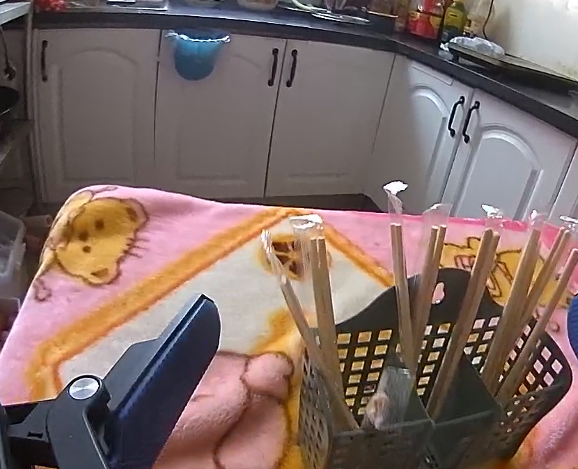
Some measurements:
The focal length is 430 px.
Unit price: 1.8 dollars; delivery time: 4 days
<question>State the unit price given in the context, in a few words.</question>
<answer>1.8 dollars</answer>
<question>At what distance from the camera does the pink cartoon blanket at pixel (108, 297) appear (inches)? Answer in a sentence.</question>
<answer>From where the picture was taken, the pink cartoon blanket at pixel (108, 297) is about 16.8 inches away.</answer>
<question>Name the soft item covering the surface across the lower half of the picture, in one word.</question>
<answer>Blanket</answer>
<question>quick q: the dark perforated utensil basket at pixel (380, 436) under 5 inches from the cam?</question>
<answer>no</answer>
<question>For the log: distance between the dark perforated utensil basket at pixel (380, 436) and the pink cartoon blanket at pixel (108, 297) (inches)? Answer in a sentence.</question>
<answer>The Euclidean distance from the dark perforated utensil basket at pixel (380, 436) to the pink cartoon blanket at pixel (108, 297) measures 12.5 inches.</answer>
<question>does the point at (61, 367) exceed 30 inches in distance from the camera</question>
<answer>no</answer>
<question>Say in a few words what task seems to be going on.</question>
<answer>Sorting chopsticks into a basket</answer>
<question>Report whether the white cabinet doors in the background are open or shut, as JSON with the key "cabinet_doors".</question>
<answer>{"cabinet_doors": "shut"}</answer>
